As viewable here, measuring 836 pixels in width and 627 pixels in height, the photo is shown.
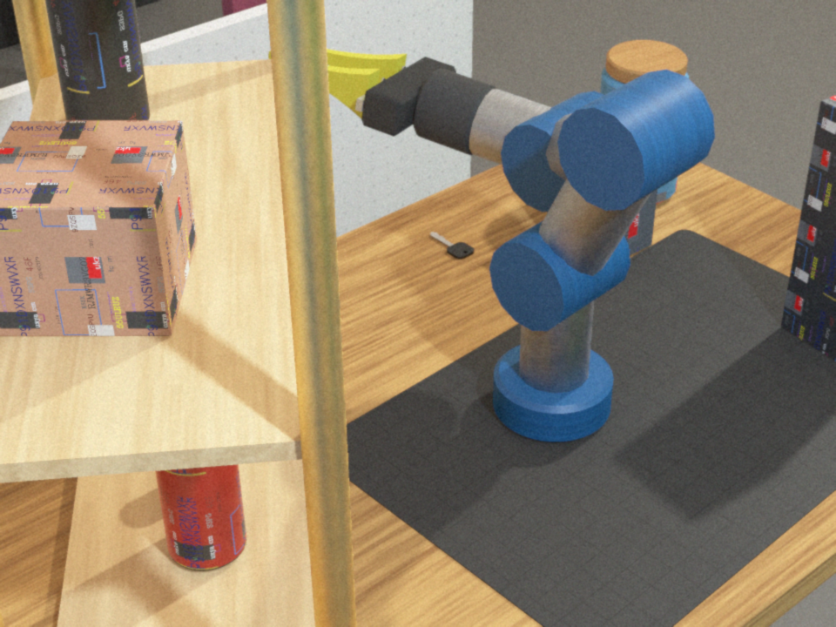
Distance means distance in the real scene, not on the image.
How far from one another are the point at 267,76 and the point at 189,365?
1.072ft

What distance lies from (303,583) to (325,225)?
0.41m

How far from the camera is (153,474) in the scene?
98.7 centimetres

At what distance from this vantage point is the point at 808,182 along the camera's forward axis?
1.06m

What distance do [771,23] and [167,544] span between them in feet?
10.82

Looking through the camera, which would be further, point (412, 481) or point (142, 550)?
point (412, 481)

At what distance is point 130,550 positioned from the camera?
0.93 m

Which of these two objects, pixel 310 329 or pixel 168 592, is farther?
pixel 168 592

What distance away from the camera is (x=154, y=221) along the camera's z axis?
2.165 feet

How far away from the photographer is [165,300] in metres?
0.69

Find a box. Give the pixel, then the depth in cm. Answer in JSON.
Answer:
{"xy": [94, 227], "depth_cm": 66.2}

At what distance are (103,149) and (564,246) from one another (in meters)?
0.35

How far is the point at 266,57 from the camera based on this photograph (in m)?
1.40

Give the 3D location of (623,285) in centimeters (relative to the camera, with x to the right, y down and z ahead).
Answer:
(17.9, -2.5, 119.6)

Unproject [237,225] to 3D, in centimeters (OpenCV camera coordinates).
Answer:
(-10.4, -5.0, 78.7)

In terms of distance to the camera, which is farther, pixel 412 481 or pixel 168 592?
pixel 412 481

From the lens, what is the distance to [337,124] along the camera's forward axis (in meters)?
1.51

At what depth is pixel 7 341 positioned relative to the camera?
2.289ft
